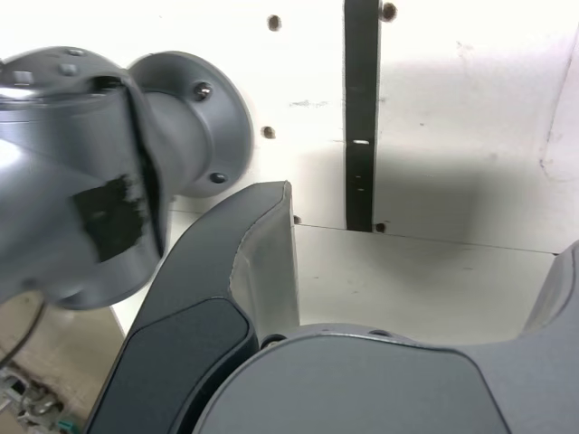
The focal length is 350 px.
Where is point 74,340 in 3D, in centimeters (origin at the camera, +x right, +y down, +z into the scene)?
(-113.5, 65.8, 187.2)

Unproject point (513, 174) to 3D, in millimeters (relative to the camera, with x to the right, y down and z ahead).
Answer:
(134, -26, 207)

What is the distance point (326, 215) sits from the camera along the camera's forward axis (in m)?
0.26

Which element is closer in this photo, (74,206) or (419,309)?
(74,206)

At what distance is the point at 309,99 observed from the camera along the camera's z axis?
0.725 feet

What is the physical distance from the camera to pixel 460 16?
0.18 m

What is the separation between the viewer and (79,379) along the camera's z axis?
2106 mm

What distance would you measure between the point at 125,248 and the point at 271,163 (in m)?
0.12

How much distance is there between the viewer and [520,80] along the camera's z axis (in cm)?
18.1

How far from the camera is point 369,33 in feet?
0.63

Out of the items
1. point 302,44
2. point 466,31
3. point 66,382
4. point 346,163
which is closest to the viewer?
point 466,31

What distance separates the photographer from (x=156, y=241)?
0.20m

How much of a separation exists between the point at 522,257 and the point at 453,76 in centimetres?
12.9

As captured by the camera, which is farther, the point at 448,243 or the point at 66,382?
the point at 66,382

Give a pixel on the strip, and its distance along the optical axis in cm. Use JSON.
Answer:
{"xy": [361, 117], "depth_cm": 21.7}

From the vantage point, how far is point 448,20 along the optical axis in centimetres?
17.8

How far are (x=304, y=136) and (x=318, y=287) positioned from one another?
13.3cm

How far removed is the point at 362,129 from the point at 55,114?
16.2cm
